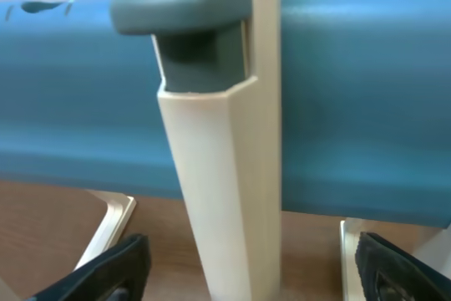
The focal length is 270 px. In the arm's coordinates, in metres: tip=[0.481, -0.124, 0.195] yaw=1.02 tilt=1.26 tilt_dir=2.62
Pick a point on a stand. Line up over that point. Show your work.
Stand: at (388, 109)
Where the gripper would land: (253, 235)
Error right in the picture ~ 0.041 m
Error up in the picture ~ 0.016 m
Picture right, in the arm's axes = (cos(yaw), sin(yaw)) = (cos(1.02), sin(1.02)) = (0.523, 0.852)
Picture up, in the arm's axes = (-sin(yaw), cos(yaw)) = (-0.852, 0.523)
Move = error right * picture right + error up * picture up = 0.041 * (0.523, 0.852) + 0.016 * (-0.852, 0.523) = (0.008, 0.043) m
Target = tip + move = (0.481, -0.124) + (0.008, 0.043) = (0.489, -0.081) m
Distance to move = sqrt(0.008**2 + 0.043**2) = 0.044 m
Lined up before the move (within 0.02 m)? 0.044 >= 0.02, so no
